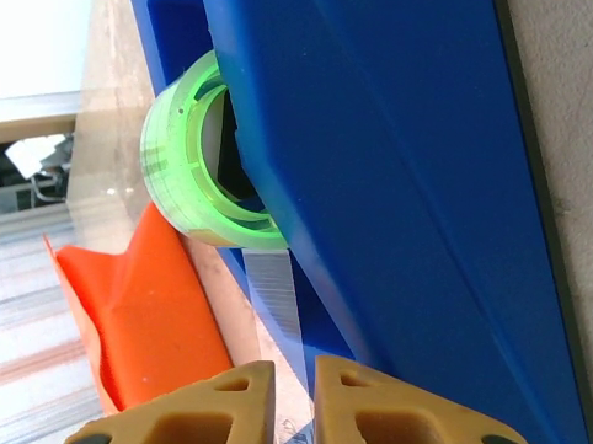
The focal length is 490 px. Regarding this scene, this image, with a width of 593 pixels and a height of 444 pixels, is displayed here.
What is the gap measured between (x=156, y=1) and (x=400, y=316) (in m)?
0.088

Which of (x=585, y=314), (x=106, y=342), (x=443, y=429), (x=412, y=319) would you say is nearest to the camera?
(x=443, y=429)

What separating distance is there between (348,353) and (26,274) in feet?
3.025

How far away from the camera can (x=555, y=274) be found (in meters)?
0.107

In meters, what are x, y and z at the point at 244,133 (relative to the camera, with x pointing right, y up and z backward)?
(-0.009, 0.015, -0.083)

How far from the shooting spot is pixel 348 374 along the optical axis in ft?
0.276

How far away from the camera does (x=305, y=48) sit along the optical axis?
81mm

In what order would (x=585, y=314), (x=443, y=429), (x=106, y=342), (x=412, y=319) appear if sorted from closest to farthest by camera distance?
(x=443, y=429) < (x=412, y=319) < (x=585, y=314) < (x=106, y=342)

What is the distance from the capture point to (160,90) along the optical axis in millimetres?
116

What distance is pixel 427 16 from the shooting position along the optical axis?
0.303 feet

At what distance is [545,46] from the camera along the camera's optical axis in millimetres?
103

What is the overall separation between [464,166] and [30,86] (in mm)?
646

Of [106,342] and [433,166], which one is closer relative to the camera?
[433,166]

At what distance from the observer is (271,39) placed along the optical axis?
0.079 meters

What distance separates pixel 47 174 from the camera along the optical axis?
3094 millimetres

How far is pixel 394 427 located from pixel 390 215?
0.035 metres

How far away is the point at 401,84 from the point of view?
0.089m

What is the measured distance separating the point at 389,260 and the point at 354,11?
0.045 metres

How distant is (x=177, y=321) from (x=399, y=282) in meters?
0.248

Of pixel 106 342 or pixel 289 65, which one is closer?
pixel 289 65

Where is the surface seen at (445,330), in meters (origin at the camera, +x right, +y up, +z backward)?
(0.029, -0.021, -0.093)

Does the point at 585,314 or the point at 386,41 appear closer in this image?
the point at 386,41

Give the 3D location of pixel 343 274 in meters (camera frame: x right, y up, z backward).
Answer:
(0.008, -0.009, -0.085)
